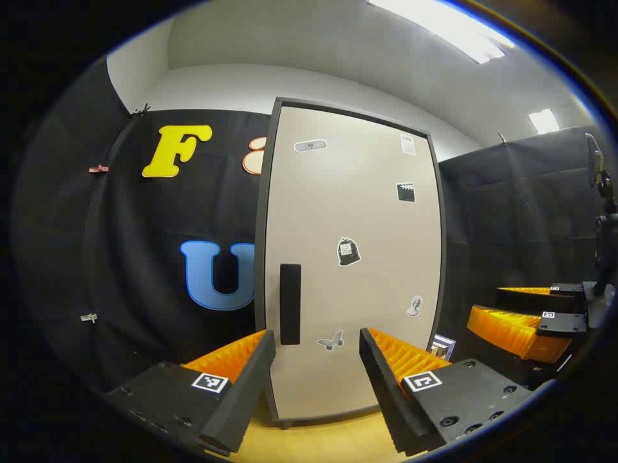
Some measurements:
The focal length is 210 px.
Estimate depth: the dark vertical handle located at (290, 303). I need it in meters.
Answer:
0.310 meters
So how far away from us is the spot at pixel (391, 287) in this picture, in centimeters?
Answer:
34.4 centimeters
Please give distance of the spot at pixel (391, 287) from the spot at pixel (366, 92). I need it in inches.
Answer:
66.2 inches
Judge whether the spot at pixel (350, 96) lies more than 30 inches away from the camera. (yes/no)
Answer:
yes
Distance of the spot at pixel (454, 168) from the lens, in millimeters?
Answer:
1056 millimeters
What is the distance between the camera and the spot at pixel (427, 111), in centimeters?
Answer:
161.8 centimeters
